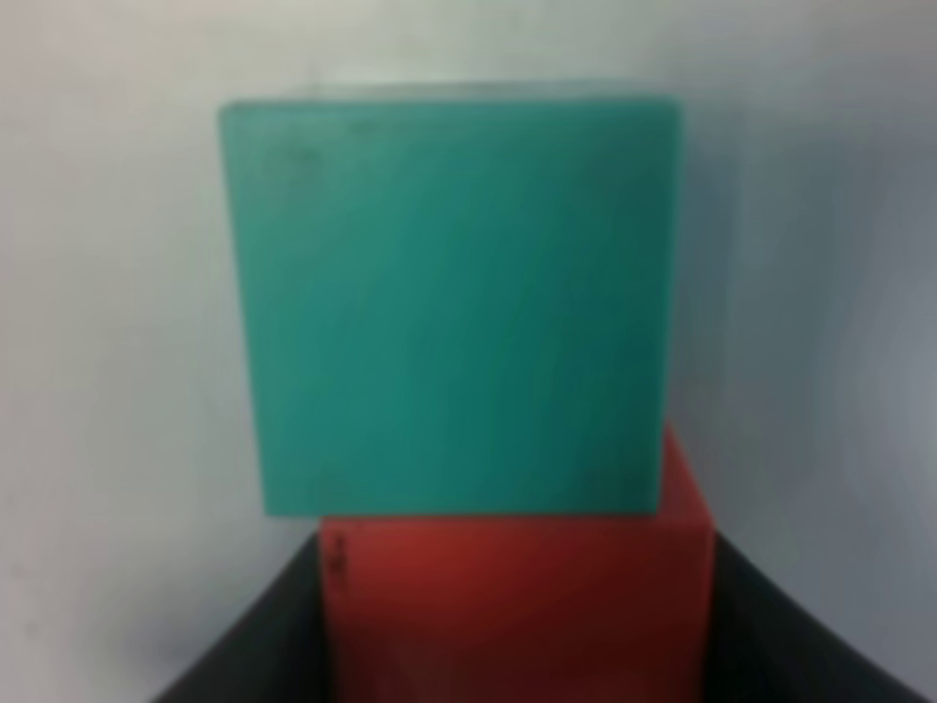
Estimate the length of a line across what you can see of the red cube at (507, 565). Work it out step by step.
Physical size: about 4.1 cm
Opposite edges: (322, 565), (712, 565)
Size in the image = 712 - 322 = 390 px
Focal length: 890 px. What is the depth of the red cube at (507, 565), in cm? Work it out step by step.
Depth = focal length * physical size / size in the image = 890 * 4.1 / 390 = 9.4 cm
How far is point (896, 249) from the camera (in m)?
0.117
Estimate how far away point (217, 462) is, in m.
0.129
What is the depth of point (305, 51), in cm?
11.2
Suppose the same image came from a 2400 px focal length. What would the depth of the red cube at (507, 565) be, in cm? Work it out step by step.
Depth = focal length * physical size / size in the image = 2400 * 4.1 / 390 = 25.2 cm
